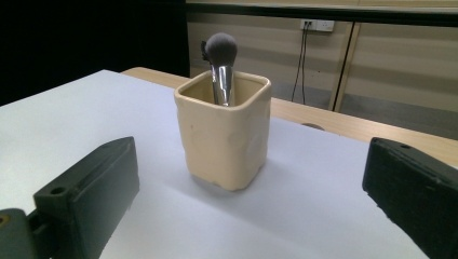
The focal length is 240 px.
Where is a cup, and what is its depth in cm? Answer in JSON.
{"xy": [223, 132], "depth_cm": 21.2}
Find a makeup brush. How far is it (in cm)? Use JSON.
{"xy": [221, 45], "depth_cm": 24.6}
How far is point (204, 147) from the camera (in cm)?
23.6
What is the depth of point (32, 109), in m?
0.447
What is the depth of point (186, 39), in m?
1.349
